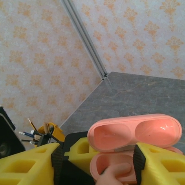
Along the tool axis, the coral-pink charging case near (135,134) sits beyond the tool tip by 0.9 cm.
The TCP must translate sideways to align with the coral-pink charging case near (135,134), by 2.4 cm to the right.
